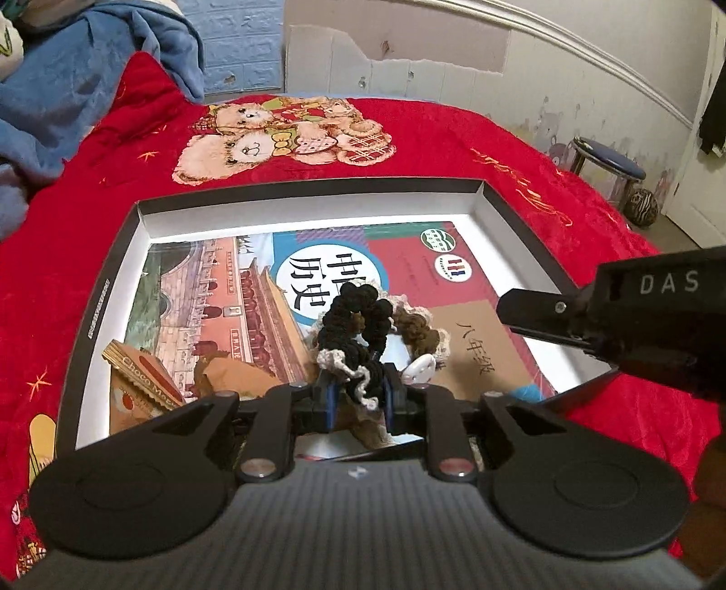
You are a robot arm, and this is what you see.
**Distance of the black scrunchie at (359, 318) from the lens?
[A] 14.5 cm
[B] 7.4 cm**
[A] 14.5 cm

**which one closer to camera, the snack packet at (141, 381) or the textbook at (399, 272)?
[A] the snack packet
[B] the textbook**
[A] the snack packet

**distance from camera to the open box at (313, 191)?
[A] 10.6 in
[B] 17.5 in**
[A] 10.6 in

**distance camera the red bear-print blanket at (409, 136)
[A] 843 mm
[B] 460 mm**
[B] 460 mm

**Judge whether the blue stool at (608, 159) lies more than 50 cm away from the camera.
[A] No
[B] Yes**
[B] Yes

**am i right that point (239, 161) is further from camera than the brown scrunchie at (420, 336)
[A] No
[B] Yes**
[B] Yes

